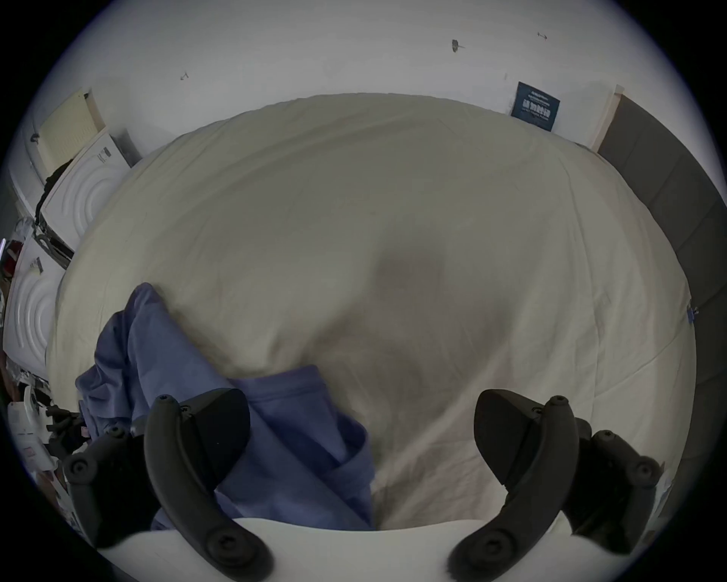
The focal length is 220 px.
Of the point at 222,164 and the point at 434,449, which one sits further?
the point at 222,164

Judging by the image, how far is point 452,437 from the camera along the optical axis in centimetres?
10.1

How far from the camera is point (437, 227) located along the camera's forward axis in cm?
16.4

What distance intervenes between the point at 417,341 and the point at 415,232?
0.09 metres

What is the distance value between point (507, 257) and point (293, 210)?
0.631 ft

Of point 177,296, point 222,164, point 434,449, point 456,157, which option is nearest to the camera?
point 434,449

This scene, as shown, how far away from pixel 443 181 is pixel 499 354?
0.560 feet

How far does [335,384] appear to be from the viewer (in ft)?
0.39

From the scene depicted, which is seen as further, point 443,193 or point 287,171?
point 287,171

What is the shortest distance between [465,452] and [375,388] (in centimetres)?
7.1

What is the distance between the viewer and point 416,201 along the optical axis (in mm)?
180

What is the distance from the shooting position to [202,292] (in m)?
0.15

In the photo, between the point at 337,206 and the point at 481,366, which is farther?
the point at 337,206

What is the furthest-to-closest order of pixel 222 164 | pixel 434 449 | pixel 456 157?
pixel 222 164 → pixel 456 157 → pixel 434 449

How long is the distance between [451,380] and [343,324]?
0.08 m

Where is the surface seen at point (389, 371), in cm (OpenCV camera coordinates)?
(1.5, 4.8, 12.1)

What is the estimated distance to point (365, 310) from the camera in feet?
0.45

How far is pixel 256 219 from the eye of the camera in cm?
18.3

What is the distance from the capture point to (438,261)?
151 millimetres

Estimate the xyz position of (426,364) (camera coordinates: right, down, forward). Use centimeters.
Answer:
(3.8, 4.4, 12.1)

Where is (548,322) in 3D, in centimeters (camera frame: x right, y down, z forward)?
(14.1, 2.4, 12.4)

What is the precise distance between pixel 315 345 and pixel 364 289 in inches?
1.93

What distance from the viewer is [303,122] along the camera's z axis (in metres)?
0.30
